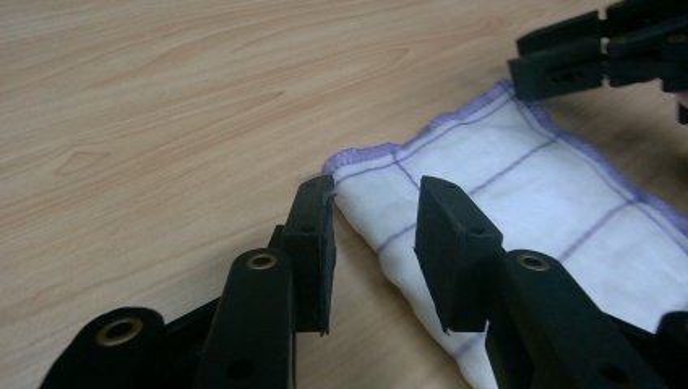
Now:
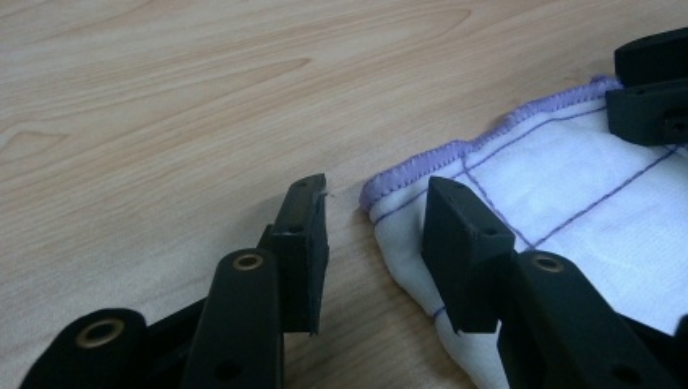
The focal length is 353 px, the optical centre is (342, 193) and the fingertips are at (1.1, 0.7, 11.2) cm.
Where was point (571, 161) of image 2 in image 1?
[474, 151]
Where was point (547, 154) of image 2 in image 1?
[456, 148]
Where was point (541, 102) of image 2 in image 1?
[453, 113]
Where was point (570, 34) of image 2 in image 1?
[484, 62]
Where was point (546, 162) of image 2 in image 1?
[455, 154]
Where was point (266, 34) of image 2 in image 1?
[250, 76]
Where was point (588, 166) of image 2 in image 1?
[486, 154]
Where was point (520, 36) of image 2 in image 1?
[445, 66]
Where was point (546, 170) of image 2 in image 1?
[455, 159]
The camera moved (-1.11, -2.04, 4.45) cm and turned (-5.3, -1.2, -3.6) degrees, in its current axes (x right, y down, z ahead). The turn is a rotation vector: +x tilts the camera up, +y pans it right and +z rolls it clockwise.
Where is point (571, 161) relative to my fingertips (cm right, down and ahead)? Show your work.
Match in image 1: (474, 151)
Lens distortion: small
With the camera's turn undone = (474, 151) rotated by (5.3, 1.2, 3.6) degrees = (488, 126)
Parallax in x = 488 - 571 = -83 px
Pixels from centre = 488 - 342 = 146 px
Depth = (focal length * move right - pixels from centre * move ahead) / parallax = (353 * (-1.11) - 146 * 4.45) / (-83) = (-391.83 - 649.7) / (-83) = -1041.53 / (-83) = 12.5 cm
Right of the camera = (x - centre x) * depth / focal length = (571 - 342) * 12.5 / 353 = 8.1 cm
Down from the camera = (y - centre y) * depth / focal length = (161 - 193) * 12.5 / 353 = -1.1 cm
Offset = (right, down, depth) - fingertips = (8.1, -1.1, 12.5) - (1.1, 0.7, 11.2) = (7.0, -1.8, 1.3) cm
If I closed now, would that point be between the fingertips? no
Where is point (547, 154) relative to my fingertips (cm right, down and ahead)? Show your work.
Match in image 1: (456, 148)
Lens distortion: small
With the camera's turn undone = (456, 148) rotated by (5.3, 1.2, 3.6) degrees = (470, 122)
Parallax in x = 470 - 547 = -77 px
Pixels from centre = 470 - 342 = 128 px
Depth = (focal length * move right - pixels from centre * move ahead) / parallax = (353 * (-1.11) - 128 * 4.45) / (-77) = (-391.83 - 569.6) / (-77) = -961.43 / (-77) = 12.5 cm
Right of the camera = (x - centre x) * depth / focal length = (547 - 342) * 12.5 / 353 = 7.3 cm
Down from the camera = (y - centre y) * depth / focal length = (154 - 193) * 12.5 / 353 = -1.4 cm
Offset = (right, down, depth) - fingertips = (7.3, -1.4, 12.5) - (1.1, 0.7, 11.2) = (6.2, -2.1, 1.3) cm
If I closed now, would that point be between the fingertips? no
